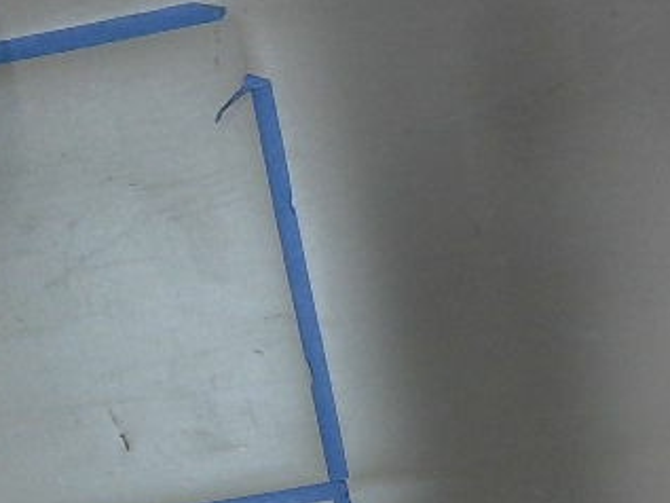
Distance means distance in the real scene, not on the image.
point column 125, row 499–point column 81, row 455 distance	3 cm
estimated depth of point column 81, row 455	50 cm
point column 508, row 347 distance from lens	48 cm
nearer item, point column 603, row 28 vs point column 125, row 499	point column 603, row 28
point column 578, row 237 depth (from camera)	46 cm
